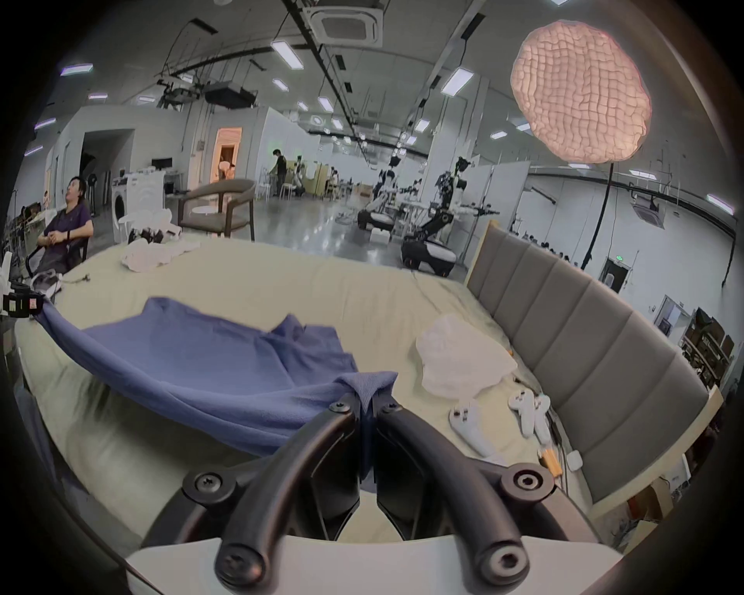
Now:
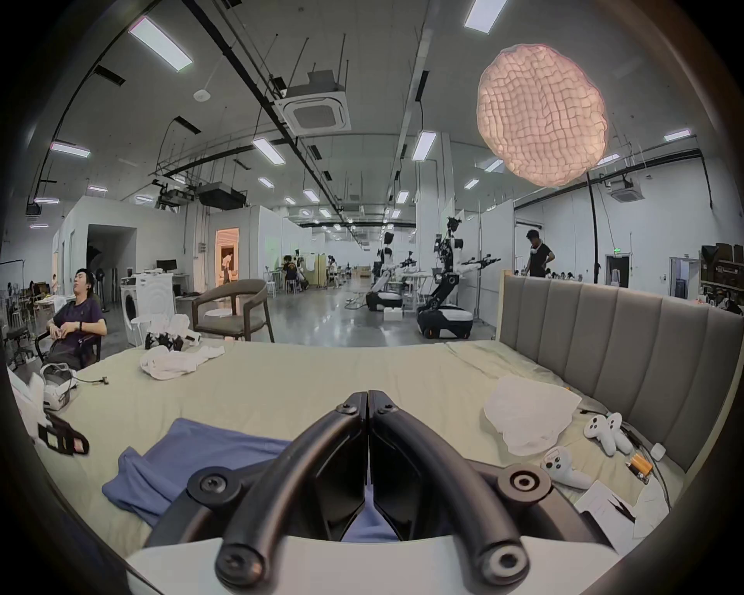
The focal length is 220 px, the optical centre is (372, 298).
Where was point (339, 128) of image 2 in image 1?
[370, 43]
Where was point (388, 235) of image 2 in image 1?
[395, 158]
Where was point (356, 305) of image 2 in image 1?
[348, 221]
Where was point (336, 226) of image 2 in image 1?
[346, 138]
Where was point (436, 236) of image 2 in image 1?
[444, 172]
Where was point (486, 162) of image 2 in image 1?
[519, 120]
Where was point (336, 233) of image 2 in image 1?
[345, 145]
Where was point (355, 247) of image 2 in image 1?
[362, 164]
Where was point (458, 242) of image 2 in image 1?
[462, 183]
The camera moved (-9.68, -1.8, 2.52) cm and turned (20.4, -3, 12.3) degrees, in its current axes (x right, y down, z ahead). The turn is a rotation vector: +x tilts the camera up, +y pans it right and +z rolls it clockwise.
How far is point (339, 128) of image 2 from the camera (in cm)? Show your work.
In image 1: (370, 43)
Lens distortion: too large to triangulate
Depth by eye ~ 298.2 cm
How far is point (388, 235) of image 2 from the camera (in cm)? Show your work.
In image 1: (395, 158)
Lens distortion: too large to triangulate
Depth by eye ~ 424.5 cm
